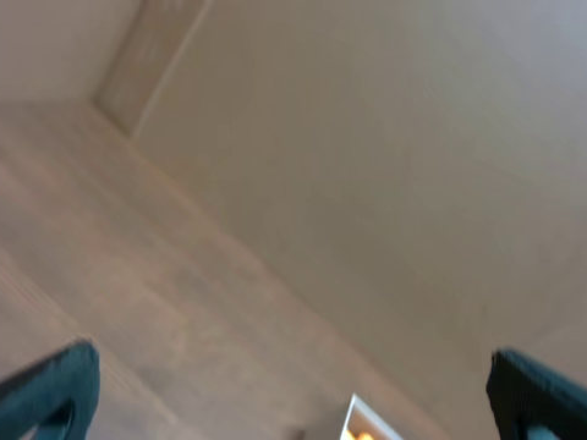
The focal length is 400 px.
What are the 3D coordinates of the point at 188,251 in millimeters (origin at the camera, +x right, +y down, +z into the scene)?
(-178, 53, 680)

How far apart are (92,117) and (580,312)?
37.10 inches

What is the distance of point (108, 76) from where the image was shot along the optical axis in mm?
764

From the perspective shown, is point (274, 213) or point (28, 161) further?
point (274, 213)

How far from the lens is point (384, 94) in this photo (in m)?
0.629

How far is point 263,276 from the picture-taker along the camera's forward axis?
76.7 centimetres

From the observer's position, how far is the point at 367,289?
748 mm

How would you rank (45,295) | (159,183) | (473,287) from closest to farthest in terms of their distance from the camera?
(45,295) < (473,287) < (159,183)

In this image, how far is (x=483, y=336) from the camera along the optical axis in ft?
2.336

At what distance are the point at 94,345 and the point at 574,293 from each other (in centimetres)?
71.6

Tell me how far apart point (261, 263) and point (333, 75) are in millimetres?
376

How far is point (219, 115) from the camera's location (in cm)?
72.2

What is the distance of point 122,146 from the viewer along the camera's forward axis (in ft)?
2.523

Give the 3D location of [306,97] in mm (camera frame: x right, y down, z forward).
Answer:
(22, -205, 665)

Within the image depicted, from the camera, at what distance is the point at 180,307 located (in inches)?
22.88

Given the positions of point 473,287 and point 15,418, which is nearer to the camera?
point 15,418

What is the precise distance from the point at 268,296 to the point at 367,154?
31.0 centimetres

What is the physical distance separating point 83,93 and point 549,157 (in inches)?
32.69

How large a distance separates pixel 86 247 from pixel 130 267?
6.4 cm

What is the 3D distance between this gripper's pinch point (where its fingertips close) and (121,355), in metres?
0.447

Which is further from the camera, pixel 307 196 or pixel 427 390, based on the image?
pixel 427 390

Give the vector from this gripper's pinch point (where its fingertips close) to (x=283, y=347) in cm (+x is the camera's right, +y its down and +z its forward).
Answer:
(-1.7, 17.8, 56.3)

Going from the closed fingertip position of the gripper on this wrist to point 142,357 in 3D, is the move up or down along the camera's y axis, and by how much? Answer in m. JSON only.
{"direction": "down", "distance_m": 0.135}

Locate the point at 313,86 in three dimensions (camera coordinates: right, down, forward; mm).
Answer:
(34, -221, 656)

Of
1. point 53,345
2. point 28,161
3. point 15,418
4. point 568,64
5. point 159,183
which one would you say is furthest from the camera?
point 159,183

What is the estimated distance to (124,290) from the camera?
21.23 inches

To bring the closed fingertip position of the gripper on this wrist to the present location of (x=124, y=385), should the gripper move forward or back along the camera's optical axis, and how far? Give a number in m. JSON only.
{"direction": "forward", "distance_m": 0.352}
